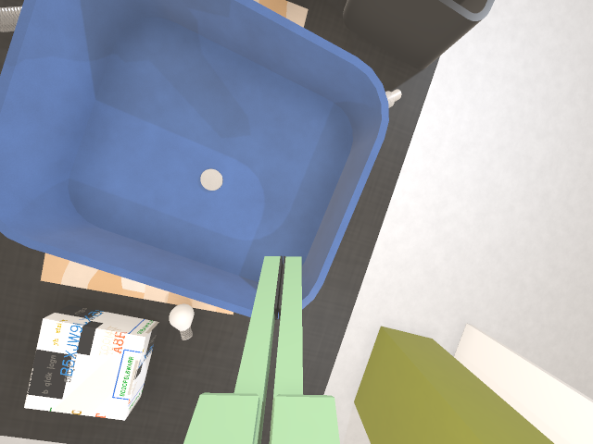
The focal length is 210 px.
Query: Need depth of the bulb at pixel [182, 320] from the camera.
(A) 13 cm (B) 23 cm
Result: B
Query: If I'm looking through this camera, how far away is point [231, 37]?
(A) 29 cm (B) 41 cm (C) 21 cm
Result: C
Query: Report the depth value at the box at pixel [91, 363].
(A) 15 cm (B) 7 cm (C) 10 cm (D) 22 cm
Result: D
